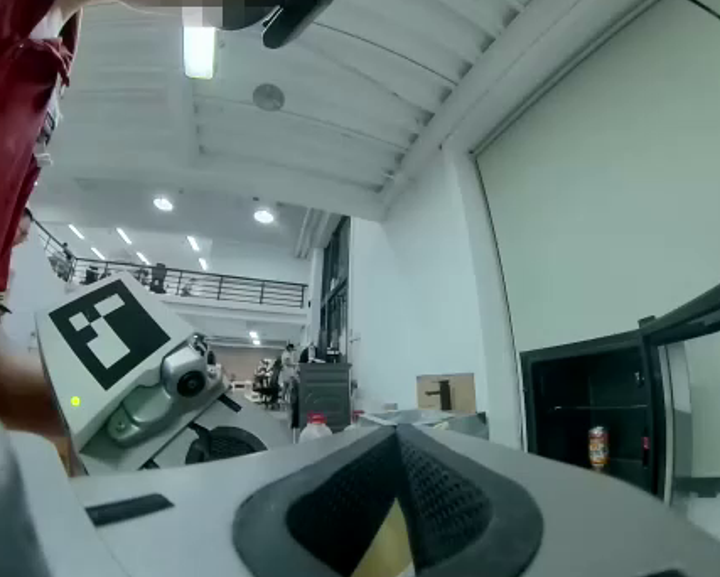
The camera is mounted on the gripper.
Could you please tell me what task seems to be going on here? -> Possibly fetching or storing a drink
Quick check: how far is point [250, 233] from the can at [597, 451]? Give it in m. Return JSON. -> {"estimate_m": 6.01}
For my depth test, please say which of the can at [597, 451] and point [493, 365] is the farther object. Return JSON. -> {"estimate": "point [493, 365]"}
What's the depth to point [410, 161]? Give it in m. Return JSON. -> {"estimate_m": 2.24}
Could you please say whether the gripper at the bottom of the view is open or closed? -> Closed, with its fingertips together
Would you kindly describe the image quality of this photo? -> The photo is somewhat soft and grainy, with a wide-angle distortion and a cool greenish tint.
